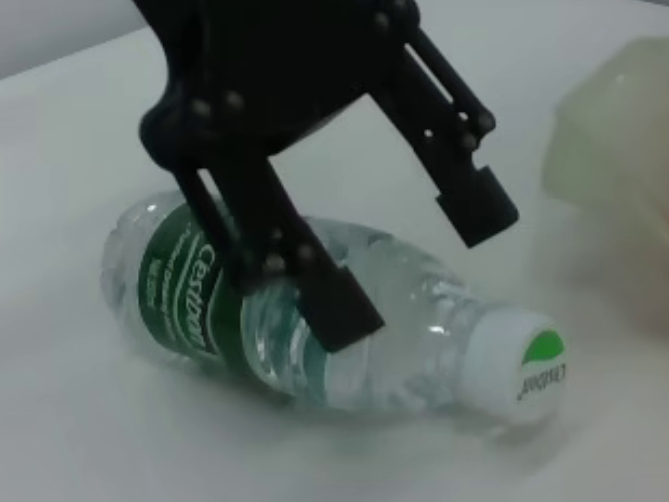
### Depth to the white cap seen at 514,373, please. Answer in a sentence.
The camera is separated from the white cap seen at 514,373 by 37.3 centimeters.

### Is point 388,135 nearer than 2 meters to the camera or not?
Yes

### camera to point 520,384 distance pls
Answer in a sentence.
The distance between the lens and point 520,384 is 37.4 centimeters.

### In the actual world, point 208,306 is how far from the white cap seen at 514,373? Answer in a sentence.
The direct distance between point 208,306 and the white cap seen at 514,373 works out to 11.0 centimeters.

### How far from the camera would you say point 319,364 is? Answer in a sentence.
The camera is separated from point 319,364 by 40.6 centimeters.

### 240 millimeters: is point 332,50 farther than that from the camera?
Yes

